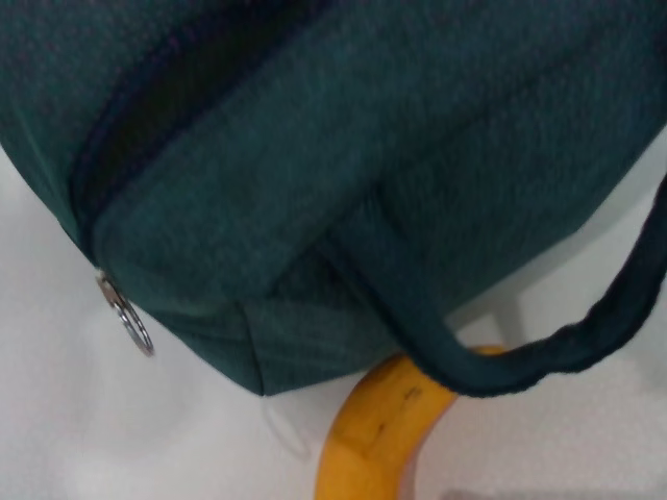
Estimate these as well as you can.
What's the range from the camera to the banana at x=375, y=436?
Answer: approximately 0.264 m
The surface at x=560, y=390 further away than the surface at x=73, y=259?
Answer: no
distance from camera to the surface at x=374, y=405?
Answer: approximately 0.268 m
Tell me the distance from the camera to the surface at x=156, y=394.
Answer: approximately 0.323 m
How far away from the viewer does the surface at x=456, y=333 sit?
Answer: approximately 0.312 m
